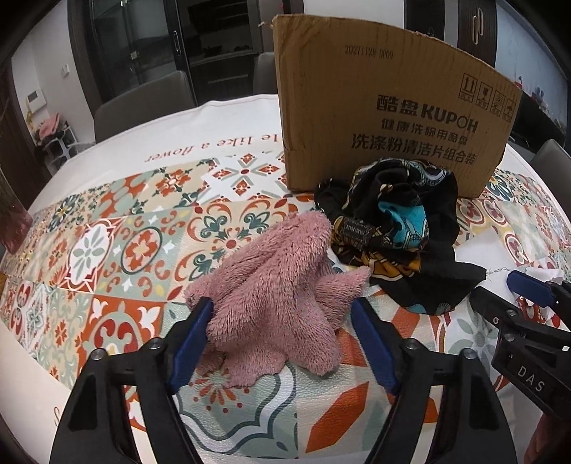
Q: So how far away from us is the surface at column 254, row 244 in this picture?
A: ~0.108 m
Q: Tell me if the surface at column 146, row 164 is farther away than the surface at column 229, row 244.
A: yes
Q: distance camera the surface at column 239, row 417
A: ~0.093 m
Q: Compute the depth of the surface at column 375, row 332 in camera coordinates.
A: ~0.080 m
Q: Depth to the surface at column 321, row 188, please.
A: ~0.166 m
Q: What's the range from the camera to the surface at column 222, row 60?
A: ~2.169 m
Q: Compute the norm of the vector from the surface at column 222, row 60 to the surface at column 229, row 244.
A: ~3.311 m
